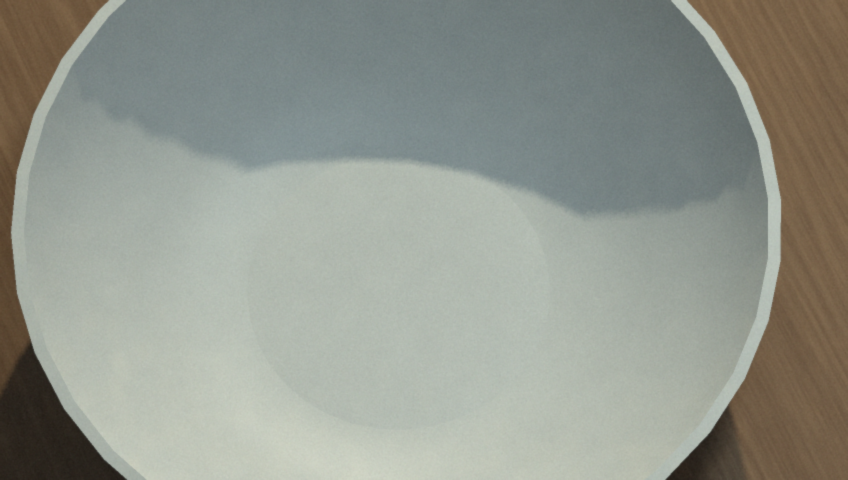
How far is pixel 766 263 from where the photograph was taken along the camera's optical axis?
0.912 m

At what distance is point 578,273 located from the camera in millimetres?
957

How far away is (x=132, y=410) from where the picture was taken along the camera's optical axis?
0.922m

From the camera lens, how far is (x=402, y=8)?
38.27 inches

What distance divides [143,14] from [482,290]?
10.8 centimetres

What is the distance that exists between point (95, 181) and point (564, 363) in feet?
0.403

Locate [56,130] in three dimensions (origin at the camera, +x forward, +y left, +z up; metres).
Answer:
(0.934, 0.089, 0.026)

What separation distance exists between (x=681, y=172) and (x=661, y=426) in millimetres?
69

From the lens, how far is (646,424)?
92.1 cm

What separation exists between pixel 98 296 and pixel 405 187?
0.279 feet

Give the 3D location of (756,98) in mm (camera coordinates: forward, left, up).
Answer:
(982, -84, 36)

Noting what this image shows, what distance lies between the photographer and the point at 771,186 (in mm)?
920

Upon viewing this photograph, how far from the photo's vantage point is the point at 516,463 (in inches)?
36.68

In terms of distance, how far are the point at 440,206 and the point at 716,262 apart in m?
0.075

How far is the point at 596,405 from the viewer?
936 mm

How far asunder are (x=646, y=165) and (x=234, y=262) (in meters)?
0.105

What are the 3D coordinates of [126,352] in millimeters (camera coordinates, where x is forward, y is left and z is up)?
(934, 72, -27)

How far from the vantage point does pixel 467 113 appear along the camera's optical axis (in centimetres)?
97.5
